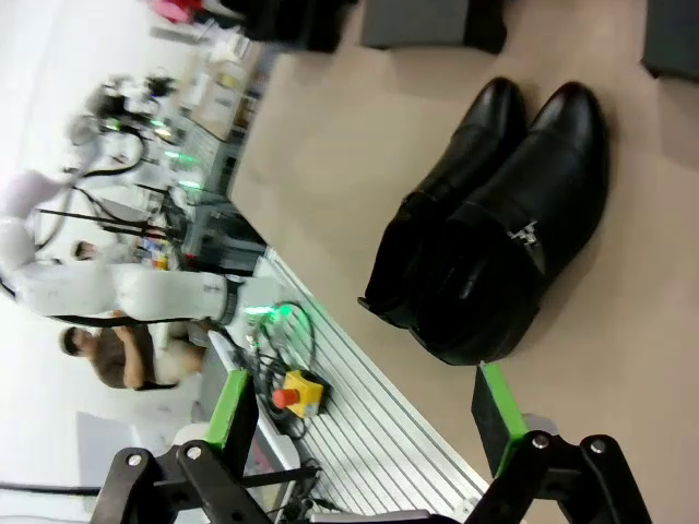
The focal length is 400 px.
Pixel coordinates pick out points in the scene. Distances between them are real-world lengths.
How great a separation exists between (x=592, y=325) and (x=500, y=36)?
33.0cm

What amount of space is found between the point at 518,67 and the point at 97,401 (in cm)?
319.8

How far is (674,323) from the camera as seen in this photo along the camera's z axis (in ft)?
0.748

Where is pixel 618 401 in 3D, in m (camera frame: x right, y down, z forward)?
(0.216, 0.106, 0.255)

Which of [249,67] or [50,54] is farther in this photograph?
[50,54]

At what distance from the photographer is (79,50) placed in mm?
2889

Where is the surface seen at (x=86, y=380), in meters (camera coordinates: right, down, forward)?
(-2.052, 0.863, 2.524)

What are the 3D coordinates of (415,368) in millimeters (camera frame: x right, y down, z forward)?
(74, 112, 435)

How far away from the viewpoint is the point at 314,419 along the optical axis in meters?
0.802

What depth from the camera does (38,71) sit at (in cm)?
270.1

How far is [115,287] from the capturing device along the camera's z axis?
0.753 m

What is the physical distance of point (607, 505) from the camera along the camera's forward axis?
7.0 centimetres

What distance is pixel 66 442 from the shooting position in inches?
78.72

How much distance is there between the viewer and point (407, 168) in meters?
0.488

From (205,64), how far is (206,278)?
1965 mm

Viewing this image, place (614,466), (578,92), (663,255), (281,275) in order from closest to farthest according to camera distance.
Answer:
(614,466)
(663,255)
(578,92)
(281,275)

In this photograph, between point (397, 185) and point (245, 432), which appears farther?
point (397, 185)

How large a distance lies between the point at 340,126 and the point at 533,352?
18.65 inches

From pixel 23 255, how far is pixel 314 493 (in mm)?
814

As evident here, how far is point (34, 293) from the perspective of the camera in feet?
2.071

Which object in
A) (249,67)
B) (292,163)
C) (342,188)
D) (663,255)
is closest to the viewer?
(663,255)

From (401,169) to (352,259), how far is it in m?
0.142

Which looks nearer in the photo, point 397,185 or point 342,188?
point 397,185
